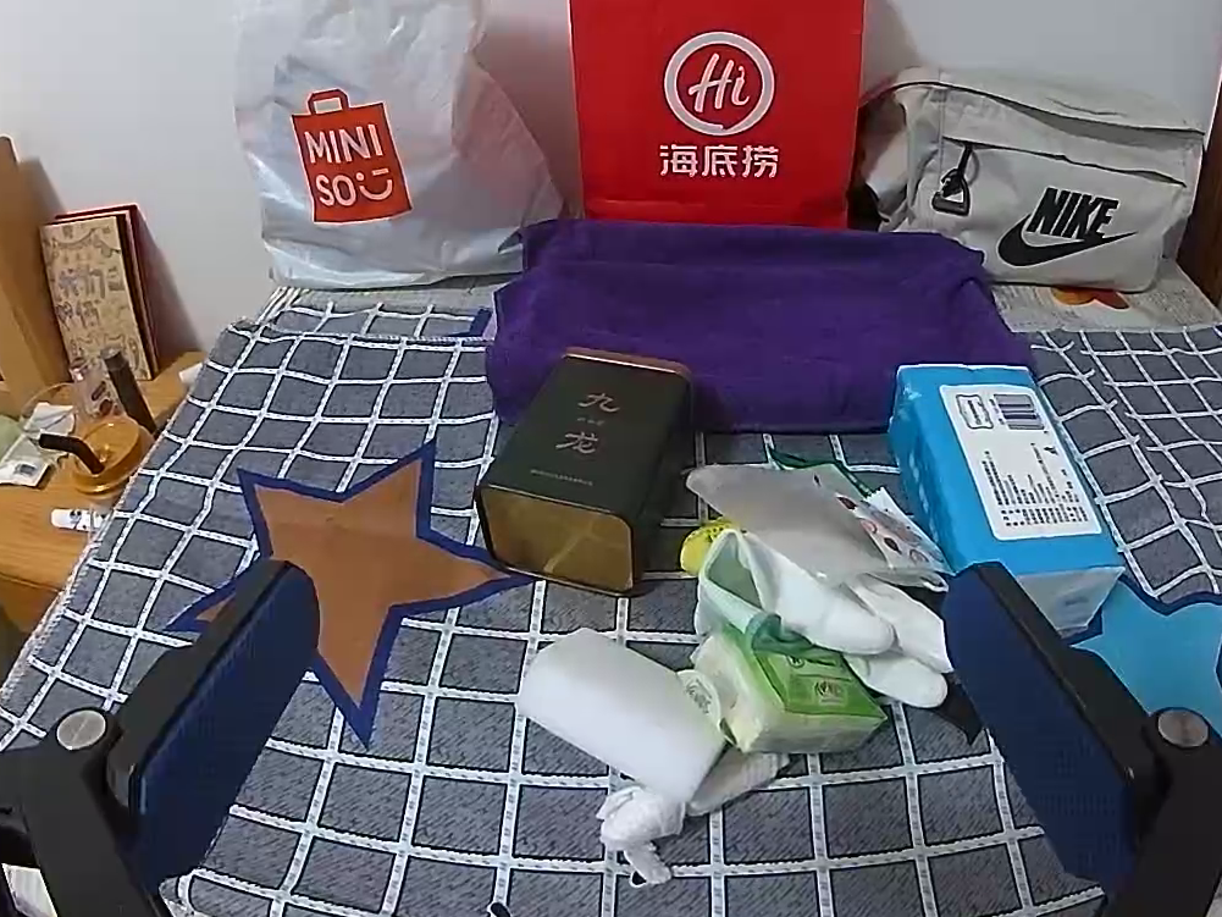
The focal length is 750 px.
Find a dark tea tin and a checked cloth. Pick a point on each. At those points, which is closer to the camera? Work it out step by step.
Dark tea tin: pixel (590, 471), depth: about 35.0 cm
Checked cloth: pixel (890, 884), depth: about 23.5 cm
Depths: 23.5 < 35.0
Answer: checked cloth
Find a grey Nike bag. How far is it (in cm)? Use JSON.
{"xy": [1051, 194], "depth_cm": 56.3}
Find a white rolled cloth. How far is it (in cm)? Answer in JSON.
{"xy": [617, 710], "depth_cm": 26.2}
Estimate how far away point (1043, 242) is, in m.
0.581
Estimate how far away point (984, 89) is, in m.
0.552
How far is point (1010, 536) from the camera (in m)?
0.316
